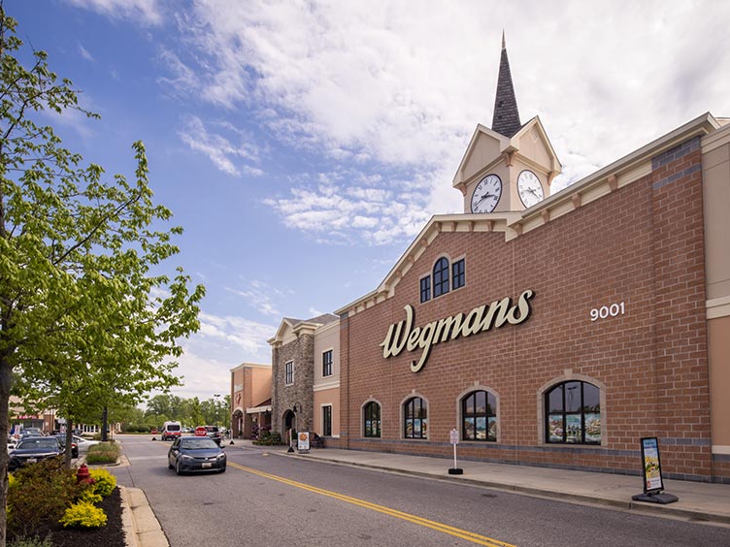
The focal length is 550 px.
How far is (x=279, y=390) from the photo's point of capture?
43.6m

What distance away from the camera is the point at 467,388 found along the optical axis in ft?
72.8

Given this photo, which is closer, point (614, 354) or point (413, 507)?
point (413, 507)

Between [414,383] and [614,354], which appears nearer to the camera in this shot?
[614,354]

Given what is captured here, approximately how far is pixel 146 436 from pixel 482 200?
2352 inches

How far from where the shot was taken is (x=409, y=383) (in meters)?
26.6

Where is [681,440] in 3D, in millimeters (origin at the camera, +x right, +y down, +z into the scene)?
(7979, 4215, 13598)

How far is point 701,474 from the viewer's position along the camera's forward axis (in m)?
13.1

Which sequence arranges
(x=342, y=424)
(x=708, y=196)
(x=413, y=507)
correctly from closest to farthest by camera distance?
1. (x=413, y=507)
2. (x=708, y=196)
3. (x=342, y=424)

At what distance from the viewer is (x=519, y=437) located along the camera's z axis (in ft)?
62.4

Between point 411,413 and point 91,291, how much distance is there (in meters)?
21.9

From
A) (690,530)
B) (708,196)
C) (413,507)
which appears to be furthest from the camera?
(708,196)

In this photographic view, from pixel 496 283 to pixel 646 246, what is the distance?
667 cm

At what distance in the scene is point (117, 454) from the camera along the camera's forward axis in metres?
26.9

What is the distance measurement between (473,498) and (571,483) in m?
3.07

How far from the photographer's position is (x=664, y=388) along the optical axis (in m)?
14.2

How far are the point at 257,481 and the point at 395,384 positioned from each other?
1231 cm

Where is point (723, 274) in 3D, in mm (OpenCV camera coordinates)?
(8783, 37, 13210)

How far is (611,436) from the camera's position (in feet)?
51.4

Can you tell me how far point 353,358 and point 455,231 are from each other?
39.4 feet

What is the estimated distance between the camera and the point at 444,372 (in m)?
23.9

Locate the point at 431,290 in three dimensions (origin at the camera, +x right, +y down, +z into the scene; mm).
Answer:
(3154, 806, 25764)

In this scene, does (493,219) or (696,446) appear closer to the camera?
(696,446)
